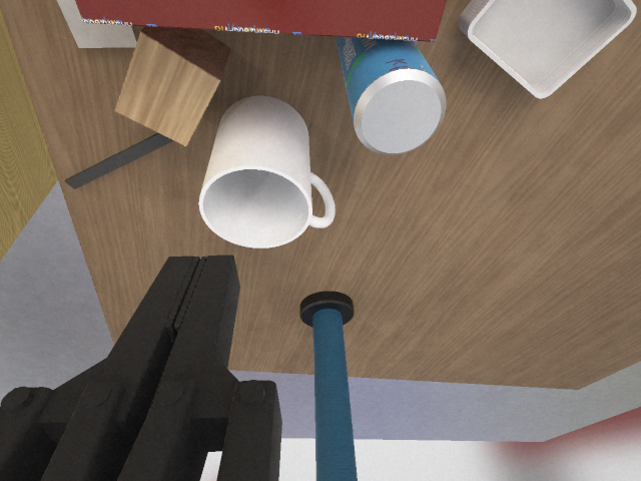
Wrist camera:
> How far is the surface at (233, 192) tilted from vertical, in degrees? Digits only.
0
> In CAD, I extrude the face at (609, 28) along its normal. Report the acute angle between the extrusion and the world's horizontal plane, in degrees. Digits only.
0
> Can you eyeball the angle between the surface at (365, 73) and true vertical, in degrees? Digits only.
0
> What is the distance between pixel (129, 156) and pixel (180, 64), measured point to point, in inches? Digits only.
6.2
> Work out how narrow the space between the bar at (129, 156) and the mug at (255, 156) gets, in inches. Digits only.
1.2
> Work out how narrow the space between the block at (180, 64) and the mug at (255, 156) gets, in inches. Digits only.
0.8
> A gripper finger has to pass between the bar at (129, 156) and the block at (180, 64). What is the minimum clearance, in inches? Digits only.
0.9
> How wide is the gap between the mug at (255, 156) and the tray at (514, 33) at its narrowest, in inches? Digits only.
6.0
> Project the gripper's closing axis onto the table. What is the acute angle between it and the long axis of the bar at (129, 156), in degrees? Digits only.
24
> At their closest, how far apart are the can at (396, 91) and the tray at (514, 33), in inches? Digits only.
1.8
